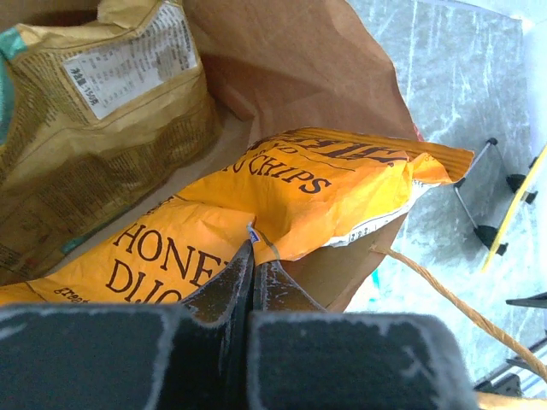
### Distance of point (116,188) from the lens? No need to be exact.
327 millimetres

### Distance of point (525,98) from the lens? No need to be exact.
712 millimetres

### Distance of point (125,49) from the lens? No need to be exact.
228 millimetres

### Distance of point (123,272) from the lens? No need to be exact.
169 millimetres

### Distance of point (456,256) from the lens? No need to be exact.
614 millimetres

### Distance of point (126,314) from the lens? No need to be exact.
33 millimetres

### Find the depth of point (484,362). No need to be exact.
657 millimetres

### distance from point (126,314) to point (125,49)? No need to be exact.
246 millimetres

